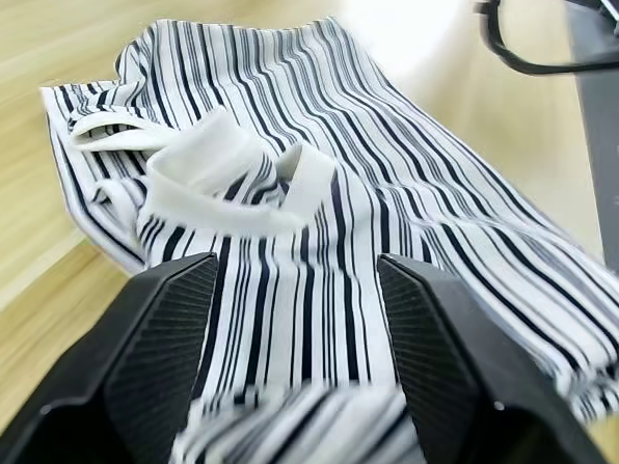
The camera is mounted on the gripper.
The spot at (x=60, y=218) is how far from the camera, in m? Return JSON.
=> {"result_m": 0.154}
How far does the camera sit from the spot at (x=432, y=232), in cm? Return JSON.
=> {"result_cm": 17.4}
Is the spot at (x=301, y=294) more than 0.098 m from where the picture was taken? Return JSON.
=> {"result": true}
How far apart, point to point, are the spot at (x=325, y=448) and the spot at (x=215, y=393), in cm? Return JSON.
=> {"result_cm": 4.4}
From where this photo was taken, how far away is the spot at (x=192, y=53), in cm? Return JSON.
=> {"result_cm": 23.8}
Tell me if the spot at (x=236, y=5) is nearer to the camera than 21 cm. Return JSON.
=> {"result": false}
